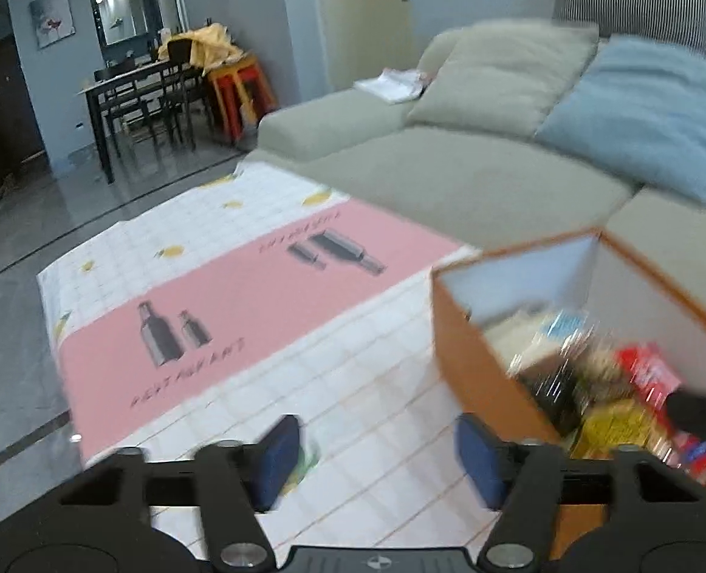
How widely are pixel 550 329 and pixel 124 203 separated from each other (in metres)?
2.60

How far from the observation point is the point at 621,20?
90.1cm

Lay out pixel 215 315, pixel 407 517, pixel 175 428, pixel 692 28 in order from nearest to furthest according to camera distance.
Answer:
pixel 407 517 → pixel 175 428 → pixel 215 315 → pixel 692 28

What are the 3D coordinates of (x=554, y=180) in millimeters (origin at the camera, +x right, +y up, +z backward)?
(382, 208, -793)

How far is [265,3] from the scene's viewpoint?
2.38 meters

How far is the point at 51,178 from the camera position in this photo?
3494 millimetres

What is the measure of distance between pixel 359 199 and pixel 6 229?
3103 mm

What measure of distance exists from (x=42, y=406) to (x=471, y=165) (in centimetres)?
130.9

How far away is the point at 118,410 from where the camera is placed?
1.552 feet

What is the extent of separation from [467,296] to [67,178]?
4.00 metres

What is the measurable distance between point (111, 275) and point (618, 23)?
4.418ft

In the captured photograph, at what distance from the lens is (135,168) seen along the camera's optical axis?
305.3 cm

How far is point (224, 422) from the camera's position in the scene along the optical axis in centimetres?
44.1

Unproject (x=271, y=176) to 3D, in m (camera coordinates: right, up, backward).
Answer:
(-0.192, 0.257, -1.033)

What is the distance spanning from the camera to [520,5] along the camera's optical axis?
124.1cm

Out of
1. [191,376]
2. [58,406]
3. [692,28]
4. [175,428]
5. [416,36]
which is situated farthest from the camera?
[416,36]

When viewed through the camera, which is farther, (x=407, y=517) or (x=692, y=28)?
(x=692, y=28)

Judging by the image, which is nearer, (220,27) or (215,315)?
(215,315)

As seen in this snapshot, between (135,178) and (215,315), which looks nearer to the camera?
(215,315)

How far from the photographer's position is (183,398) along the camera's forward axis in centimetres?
47.8

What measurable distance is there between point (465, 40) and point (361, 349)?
3.539ft

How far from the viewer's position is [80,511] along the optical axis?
0.06 m

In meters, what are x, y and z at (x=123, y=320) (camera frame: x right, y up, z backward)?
(-0.350, -0.048, -0.628)
